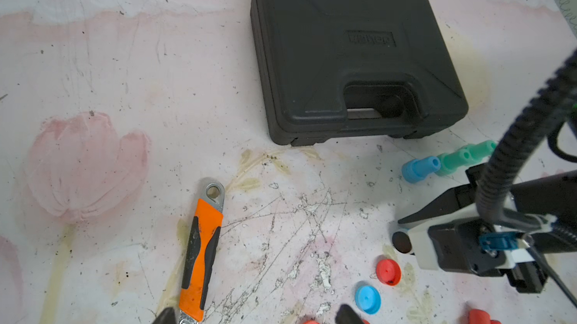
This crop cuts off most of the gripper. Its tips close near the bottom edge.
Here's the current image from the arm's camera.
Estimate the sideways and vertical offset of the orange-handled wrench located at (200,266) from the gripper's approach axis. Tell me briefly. It's 5.2 centimeters to the left and 9.2 centimeters down.
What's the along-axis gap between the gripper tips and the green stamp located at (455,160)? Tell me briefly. About 23.1 centimeters.
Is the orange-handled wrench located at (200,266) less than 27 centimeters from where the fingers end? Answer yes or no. Yes
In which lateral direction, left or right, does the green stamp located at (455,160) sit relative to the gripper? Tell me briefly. Right, that's it.
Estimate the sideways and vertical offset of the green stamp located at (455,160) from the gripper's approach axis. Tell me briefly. You'd move 24.4 centimeters to the right and 4.2 centimeters down.
